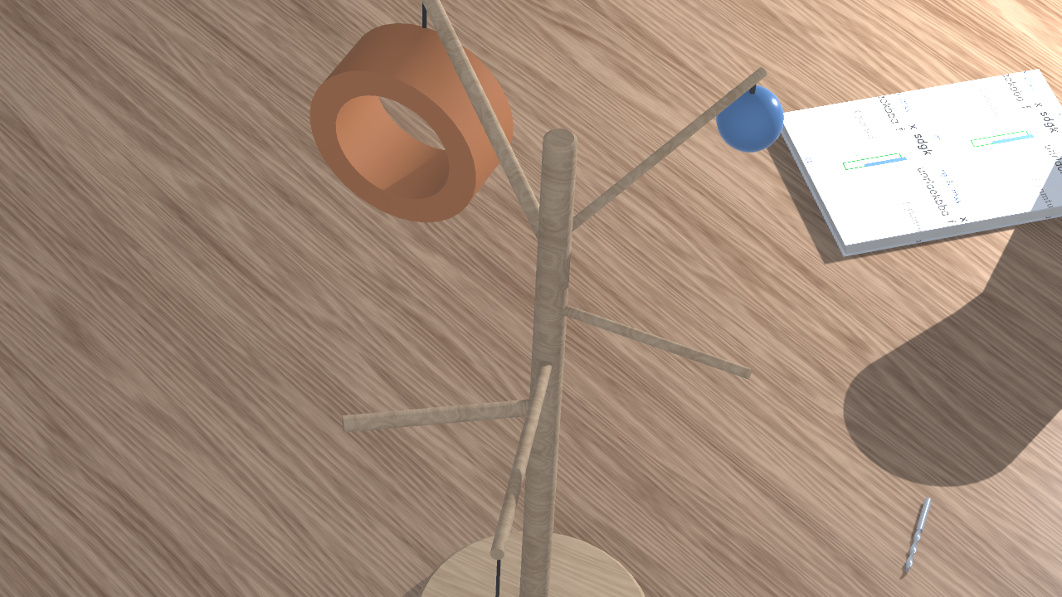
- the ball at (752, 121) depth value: 168 cm.
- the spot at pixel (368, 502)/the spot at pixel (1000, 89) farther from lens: The spot at pixel (1000, 89).
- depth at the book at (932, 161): 218 cm.
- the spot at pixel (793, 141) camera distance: 219 cm.
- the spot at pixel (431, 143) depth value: 219 cm.
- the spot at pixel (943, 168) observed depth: 217 cm.
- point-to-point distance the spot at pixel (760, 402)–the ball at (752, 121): 38 cm.
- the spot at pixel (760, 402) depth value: 202 cm.
